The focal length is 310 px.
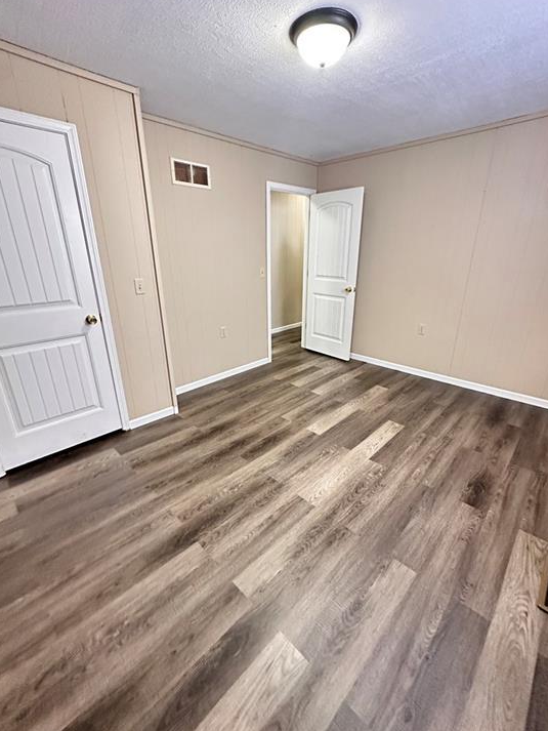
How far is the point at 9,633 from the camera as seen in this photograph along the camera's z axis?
1260 mm

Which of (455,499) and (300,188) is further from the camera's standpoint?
(300,188)

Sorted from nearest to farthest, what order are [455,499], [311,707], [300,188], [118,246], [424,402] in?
[311,707] → [455,499] → [118,246] → [424,402] → [300,188]

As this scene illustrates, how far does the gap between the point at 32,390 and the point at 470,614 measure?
272 centimetres

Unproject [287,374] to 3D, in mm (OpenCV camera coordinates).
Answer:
(157, 108, 3767)

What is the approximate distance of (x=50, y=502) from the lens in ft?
6.25

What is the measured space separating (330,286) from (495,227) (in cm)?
179

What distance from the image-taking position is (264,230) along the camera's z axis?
363 cm

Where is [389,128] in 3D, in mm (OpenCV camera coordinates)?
(1053, -2157, 2854)

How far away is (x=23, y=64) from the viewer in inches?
67.6

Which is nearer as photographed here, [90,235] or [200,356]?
[90,235]

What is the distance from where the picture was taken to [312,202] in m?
4.02

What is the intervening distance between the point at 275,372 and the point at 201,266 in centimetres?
148

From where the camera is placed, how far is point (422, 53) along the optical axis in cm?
177

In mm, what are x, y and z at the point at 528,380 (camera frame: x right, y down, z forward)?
(2423, 145, 3006)

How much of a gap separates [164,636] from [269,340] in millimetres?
3188

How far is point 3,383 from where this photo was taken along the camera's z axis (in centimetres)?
200

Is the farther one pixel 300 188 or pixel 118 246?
pixel 300 188

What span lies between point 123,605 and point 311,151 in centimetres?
420

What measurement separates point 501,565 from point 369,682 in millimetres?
880

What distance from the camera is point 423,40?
166 centimetres

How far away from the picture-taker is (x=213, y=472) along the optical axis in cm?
215

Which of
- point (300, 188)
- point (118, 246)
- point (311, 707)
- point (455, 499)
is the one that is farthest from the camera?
point (300, 188)
